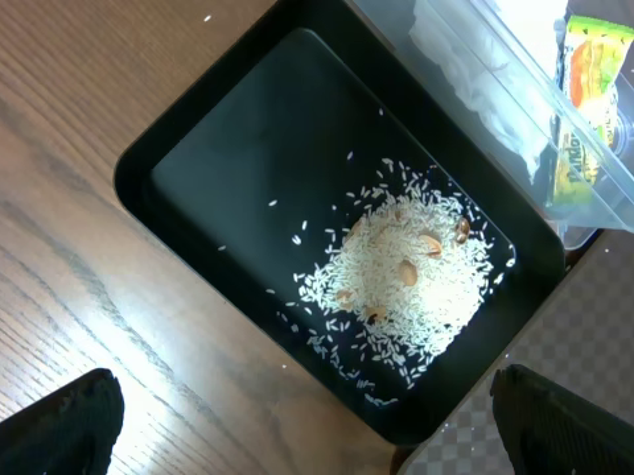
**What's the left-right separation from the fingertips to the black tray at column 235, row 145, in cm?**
left by 4.8

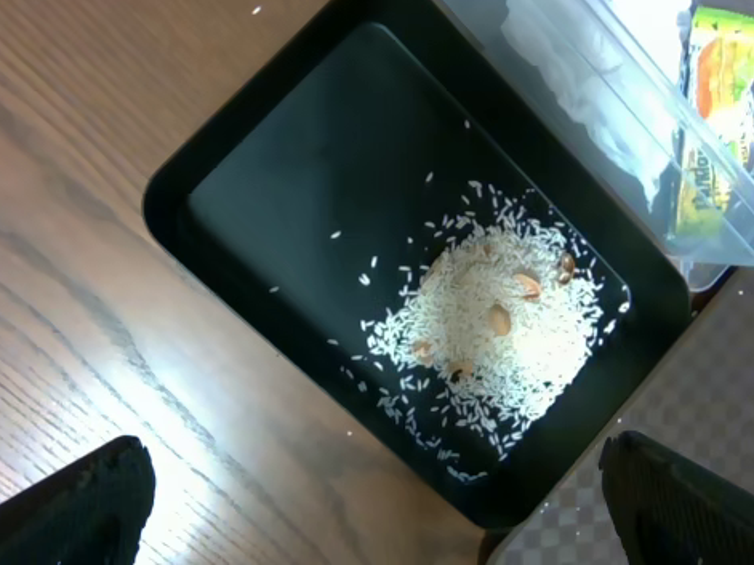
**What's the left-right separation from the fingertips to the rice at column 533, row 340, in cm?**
right by 10.1

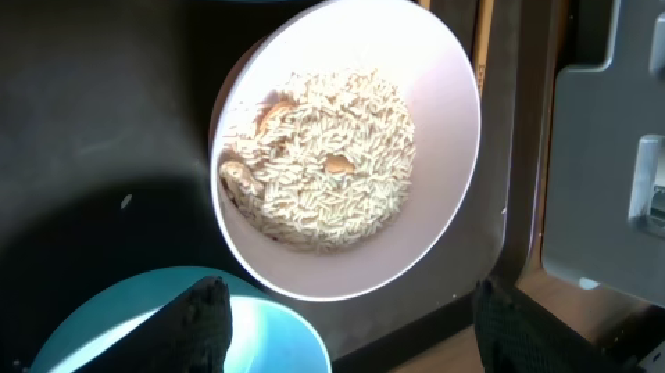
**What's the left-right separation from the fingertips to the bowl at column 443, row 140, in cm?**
right by 4.4

